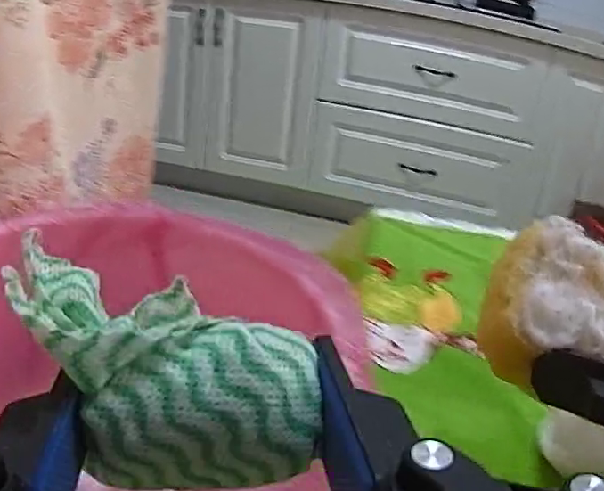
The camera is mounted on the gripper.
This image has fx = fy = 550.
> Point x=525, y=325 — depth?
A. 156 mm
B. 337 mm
A.
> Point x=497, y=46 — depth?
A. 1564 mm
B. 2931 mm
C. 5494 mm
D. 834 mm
A.
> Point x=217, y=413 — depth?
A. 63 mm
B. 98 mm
B.
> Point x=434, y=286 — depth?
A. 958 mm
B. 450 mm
B.
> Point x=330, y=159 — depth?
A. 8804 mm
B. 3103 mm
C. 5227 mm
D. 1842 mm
D.
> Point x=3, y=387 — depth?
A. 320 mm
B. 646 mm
A.
